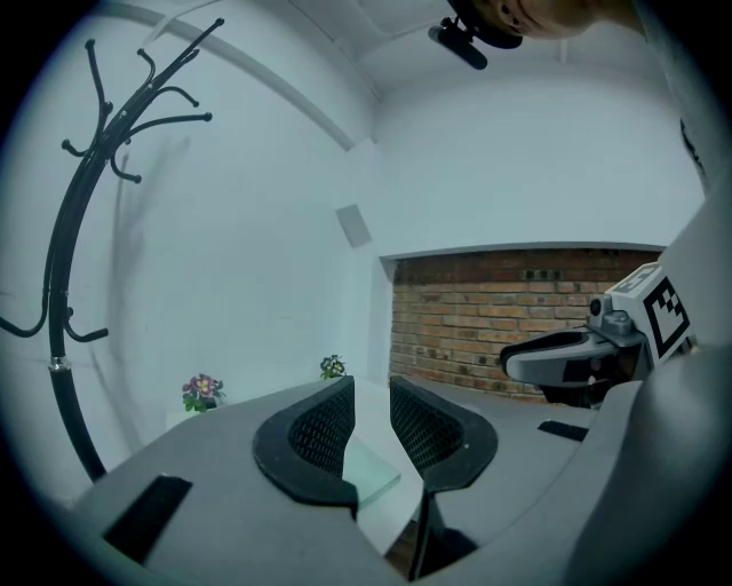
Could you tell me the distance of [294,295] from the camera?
0.69 meters

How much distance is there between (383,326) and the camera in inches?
38.28

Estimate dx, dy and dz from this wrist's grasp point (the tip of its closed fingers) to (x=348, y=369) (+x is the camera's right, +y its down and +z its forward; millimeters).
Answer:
(-127, 371, 790)

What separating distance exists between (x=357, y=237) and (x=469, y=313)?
0.71m

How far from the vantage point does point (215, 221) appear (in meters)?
0.43

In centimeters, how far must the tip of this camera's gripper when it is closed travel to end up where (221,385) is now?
55.2

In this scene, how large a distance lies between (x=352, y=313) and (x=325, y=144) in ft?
3.24

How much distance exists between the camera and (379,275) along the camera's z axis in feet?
3.13

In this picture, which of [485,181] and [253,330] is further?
[485,181]

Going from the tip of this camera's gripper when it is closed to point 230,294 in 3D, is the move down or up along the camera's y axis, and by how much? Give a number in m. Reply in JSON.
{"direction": "up", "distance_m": 0.044}

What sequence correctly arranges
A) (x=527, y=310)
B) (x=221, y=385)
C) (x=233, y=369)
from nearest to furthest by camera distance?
(x=221, y=385)
(x=233, y=369)
(x=527, y=310)

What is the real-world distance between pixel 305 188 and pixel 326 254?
341mm

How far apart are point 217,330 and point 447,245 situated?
95.8 centimetres

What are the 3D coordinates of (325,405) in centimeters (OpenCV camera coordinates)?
(-2.3, 5.8, 7.8)

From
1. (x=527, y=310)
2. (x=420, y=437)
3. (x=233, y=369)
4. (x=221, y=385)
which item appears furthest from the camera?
(x=527, y=310)

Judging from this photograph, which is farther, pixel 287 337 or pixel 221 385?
pixel 287 337

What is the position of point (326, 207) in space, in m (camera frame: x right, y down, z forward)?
(-0.227, -0.440, 0.838)

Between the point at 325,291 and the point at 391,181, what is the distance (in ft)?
2.52

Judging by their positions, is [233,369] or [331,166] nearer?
[233,369]

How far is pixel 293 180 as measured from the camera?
672mm

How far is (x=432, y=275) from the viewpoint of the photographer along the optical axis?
0.92 metres

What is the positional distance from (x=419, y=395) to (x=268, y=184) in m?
0.82

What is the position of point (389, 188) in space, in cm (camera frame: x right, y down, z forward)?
(11.7, -62.8, 95.4)

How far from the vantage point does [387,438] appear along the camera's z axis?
42.0cm

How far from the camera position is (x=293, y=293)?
0.69 metres

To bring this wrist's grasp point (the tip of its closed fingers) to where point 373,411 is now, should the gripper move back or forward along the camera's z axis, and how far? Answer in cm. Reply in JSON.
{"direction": "forward", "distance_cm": 45.0}

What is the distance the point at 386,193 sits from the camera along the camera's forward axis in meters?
0.96
